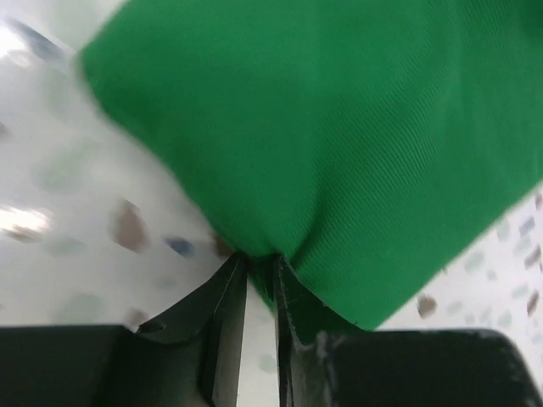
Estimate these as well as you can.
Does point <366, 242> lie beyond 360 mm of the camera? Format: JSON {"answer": false}
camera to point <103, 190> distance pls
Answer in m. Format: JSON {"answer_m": 0.122}
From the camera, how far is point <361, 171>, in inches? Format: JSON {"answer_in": 6.1}
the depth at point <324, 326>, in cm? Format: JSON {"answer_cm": 7.4}
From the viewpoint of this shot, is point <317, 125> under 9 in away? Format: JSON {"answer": true}
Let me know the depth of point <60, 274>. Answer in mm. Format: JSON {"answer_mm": 124}
